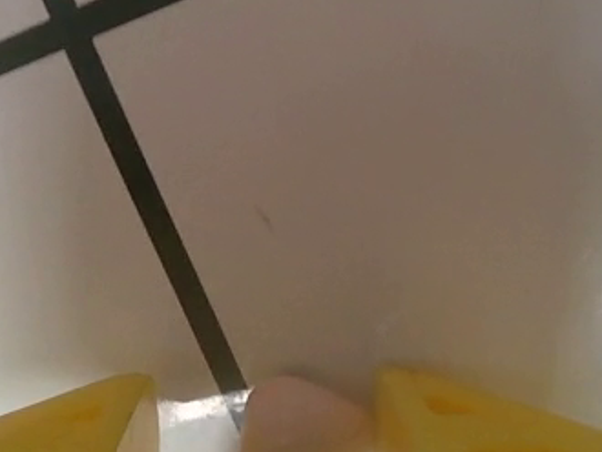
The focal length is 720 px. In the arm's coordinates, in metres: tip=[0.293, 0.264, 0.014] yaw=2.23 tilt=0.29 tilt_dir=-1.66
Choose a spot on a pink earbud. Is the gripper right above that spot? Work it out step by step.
Pink earbud: pixel (289, 436)
Spot straight below the gripper: (265, 403)
Gap right in the picture ≈ 0.003 m
Gap up in the picture ≈ -0.004 m
Picture right, in the arm's axes = (cos(yaw), sin(yaw)) = (cos(2.23), sin(2.23)) = (-0.612, 0.790)
Picture up, in the arm's axes = (-sin(yaw), cos(yaw)) = (-0.790, -0.612)
Move = gap right × picture right + gap up × picture up = 0.003 × (-0.612, 0.790) + (-0.004) × (-0.790, -0.612) = (0.001, 0.005) m
Goal = tip + move = (0.293, 0.264) + (0.001, 0.005) = (0.294, 0.269) m
Distance to move = √(0.001² + 0.005²) = 0.005 m
Lined up (within 0.02 m)? 0.005 < 0.02, so yes
